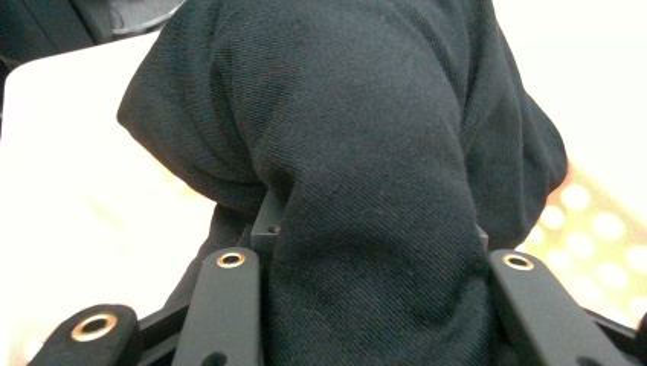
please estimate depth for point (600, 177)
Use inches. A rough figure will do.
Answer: 5 in
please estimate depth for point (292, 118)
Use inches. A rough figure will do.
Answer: 3 in
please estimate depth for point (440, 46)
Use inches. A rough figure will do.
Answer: 3 in
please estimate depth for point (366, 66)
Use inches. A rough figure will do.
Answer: 3 in
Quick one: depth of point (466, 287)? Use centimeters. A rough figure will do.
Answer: 6 cm
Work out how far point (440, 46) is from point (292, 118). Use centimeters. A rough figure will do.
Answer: 4 cm
